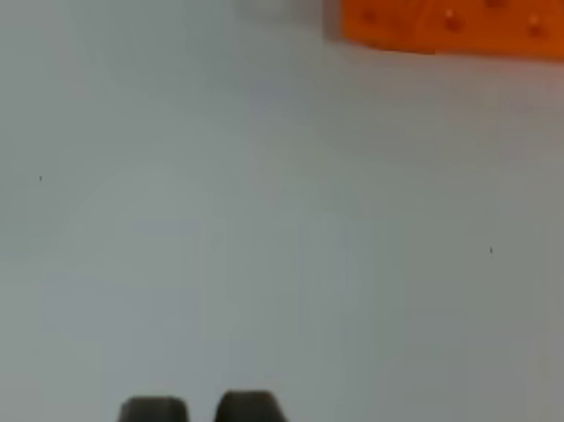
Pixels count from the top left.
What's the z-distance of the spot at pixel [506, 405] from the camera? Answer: I'd say 0.42 m.
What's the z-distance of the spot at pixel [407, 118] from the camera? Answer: I'd say 0.47 m.
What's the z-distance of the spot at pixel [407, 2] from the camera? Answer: I'd say 0.46 m.
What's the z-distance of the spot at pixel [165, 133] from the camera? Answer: I'd say 0.44 m.
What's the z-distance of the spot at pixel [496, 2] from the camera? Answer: I'd say 0.46 m.
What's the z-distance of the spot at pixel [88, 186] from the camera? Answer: I'd say 0.42 m.
